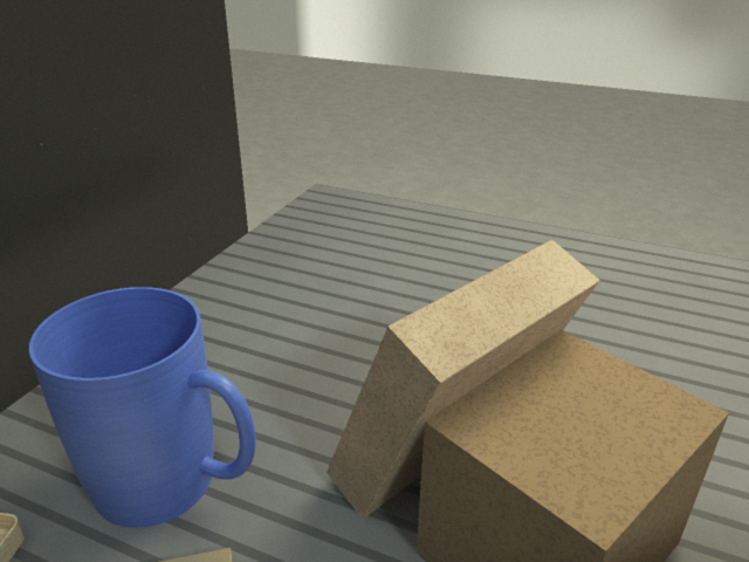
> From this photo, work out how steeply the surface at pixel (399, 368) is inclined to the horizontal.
roughly 90 degrees
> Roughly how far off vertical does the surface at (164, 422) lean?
roughly 2 degrees
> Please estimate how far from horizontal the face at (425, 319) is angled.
roughly 21 degrees
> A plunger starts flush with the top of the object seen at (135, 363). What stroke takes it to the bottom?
roughly 12 cm
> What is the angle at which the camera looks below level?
roughly 31 degrees
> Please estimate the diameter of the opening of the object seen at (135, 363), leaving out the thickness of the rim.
roughly 9 cm
